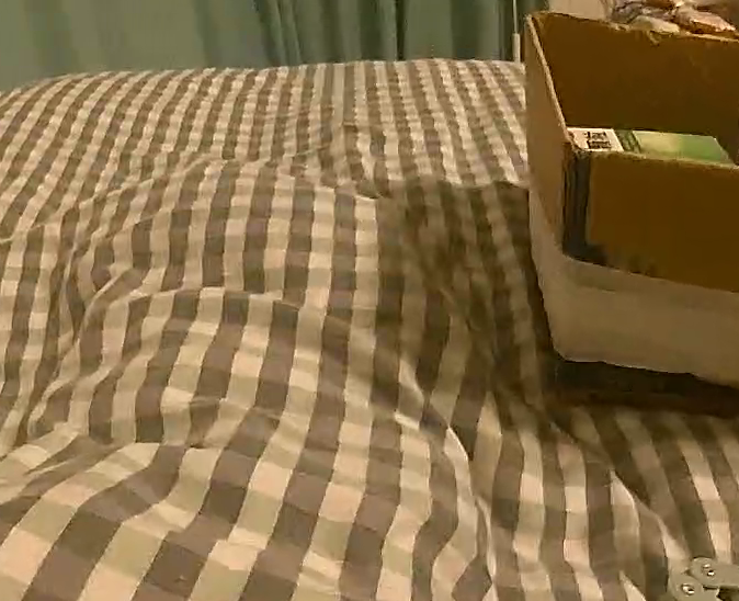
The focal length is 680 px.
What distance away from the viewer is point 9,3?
0.849 meters

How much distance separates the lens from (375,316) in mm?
254

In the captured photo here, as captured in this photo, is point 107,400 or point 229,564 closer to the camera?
point 229,564

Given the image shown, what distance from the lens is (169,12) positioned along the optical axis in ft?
4.432

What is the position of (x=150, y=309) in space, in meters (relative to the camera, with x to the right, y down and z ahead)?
(-0.080, 0.002, 0.241)

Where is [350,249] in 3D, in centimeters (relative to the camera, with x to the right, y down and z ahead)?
(-0.8, -2.1, 28.1)

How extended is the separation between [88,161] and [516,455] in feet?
1.192

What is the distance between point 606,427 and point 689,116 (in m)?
0.213

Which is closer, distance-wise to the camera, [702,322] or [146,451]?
[146,451]

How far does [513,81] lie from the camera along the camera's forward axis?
0.560 metres

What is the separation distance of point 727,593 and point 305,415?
0.138 metres

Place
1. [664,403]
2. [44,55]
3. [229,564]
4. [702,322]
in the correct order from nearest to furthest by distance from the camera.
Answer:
[229,564] → [702,322] → [664,403] → [44,55]

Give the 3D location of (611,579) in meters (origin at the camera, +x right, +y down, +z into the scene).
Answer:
(0.079, 0.082, 0.191)

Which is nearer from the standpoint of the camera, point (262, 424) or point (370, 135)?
point (262, 424)

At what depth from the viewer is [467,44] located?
2.227 metres

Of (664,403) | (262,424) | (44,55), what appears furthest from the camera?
(44,55)

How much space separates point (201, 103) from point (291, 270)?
34.3 centimetres

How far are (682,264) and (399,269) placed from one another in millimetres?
112

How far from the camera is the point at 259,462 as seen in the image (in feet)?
0.546

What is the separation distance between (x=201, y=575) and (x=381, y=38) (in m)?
2.315

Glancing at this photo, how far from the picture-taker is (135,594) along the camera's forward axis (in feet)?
0.368

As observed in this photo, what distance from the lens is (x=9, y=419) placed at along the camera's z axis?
0.251 m

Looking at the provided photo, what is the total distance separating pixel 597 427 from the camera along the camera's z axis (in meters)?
0.252
